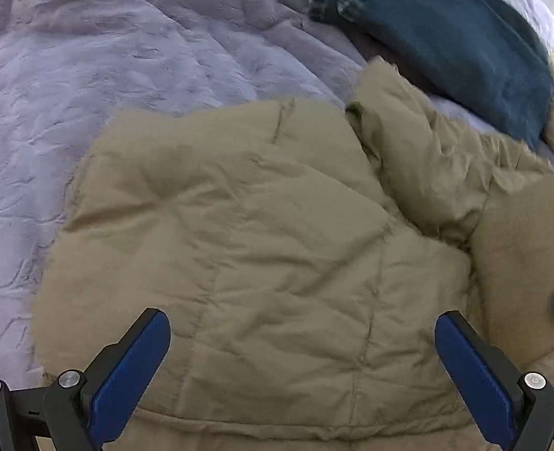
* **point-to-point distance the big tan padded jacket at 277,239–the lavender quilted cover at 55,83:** 250 mm
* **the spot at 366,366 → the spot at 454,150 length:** 200 mm
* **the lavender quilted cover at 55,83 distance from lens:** 219 mm
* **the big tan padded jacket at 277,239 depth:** 180 mm
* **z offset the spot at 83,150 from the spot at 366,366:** 36 mm
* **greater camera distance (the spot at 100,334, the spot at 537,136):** the spot at 537,136
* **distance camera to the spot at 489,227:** 229 mm
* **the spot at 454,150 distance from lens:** 247 mm
